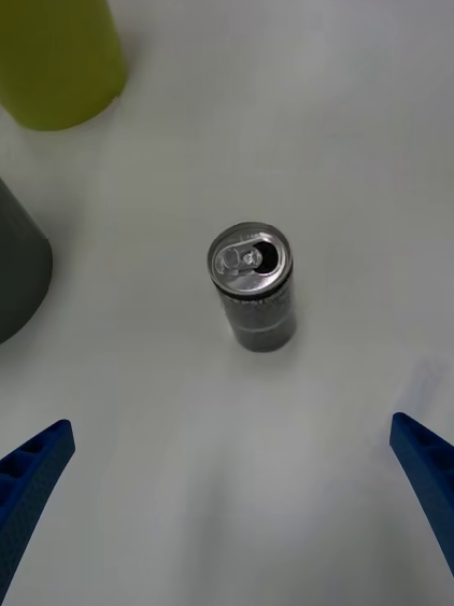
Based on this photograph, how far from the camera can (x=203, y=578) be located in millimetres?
277

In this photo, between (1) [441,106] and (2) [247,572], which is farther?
(1) [441,106]

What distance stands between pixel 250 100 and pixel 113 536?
0.44m

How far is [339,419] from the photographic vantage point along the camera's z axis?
0.30 m

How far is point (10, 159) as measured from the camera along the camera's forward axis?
0.49 metres

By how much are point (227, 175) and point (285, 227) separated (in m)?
0.09

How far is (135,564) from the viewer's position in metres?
0.29

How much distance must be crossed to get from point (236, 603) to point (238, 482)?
7.3 centimetres

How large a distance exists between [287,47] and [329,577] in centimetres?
53.0

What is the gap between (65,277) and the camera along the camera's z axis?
40.6 centimetres

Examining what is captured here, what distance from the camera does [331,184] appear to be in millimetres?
399

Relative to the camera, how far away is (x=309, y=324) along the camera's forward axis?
341 mm

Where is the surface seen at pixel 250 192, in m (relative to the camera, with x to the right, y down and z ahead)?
(0.023, -0.108, 0.412)

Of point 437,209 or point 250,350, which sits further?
point 437,209

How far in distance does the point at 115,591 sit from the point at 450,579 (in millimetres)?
217

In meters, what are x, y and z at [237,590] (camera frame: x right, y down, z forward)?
(0.007, 0.187, 0.270)

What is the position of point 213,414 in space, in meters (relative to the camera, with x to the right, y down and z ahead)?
(-0.010, 0.086, 0.323)

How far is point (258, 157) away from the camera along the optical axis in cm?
43.0

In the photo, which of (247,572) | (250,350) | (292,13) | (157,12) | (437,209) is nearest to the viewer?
(247,572)

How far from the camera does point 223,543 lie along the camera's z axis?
28.3cm

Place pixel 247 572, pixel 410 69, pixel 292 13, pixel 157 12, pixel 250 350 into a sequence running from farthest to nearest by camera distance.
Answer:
pixel 157 12, pixel 292 13, pixel 410 69, pixel 250 350, pixel 247 572

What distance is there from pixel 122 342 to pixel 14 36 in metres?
0.31

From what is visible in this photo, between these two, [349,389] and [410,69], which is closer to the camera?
[349,389]
